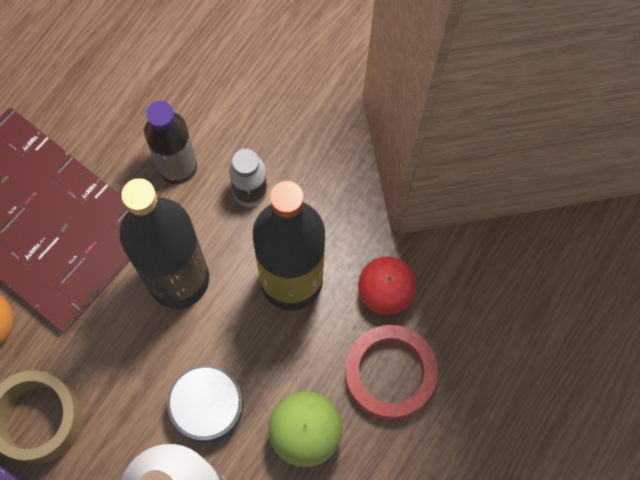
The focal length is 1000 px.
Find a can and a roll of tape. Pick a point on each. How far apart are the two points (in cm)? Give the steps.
Can: at (205, 403), depth ~ 113.3 cm
Roll of tape: at (67, 425), depth ~ 111.1 cm
Gap across the image ~ 15.2 cm
Depth gap = 113.3 - 111.1 = 2.2 cm
Distance = sqrt(gap across the image**2 + depth gap**2) = sqrt(15.2**2 + 2.2**2) = 15.4 cm
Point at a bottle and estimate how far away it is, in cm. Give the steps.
Location: (248, 178)
Opposite edges: (230, 180), (265, 174)
Apparent size = sqrt((265 - 230)**2 + (180 - 174)**2) = 36 px
Actual size ~ 4.1 cm
Distance from the camera = focal length * actual size / apparent size = 1000 * 4.1 / 36 = 113.9 cm
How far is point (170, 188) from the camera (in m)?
1.247
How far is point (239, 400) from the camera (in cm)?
113.6
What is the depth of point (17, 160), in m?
1.239
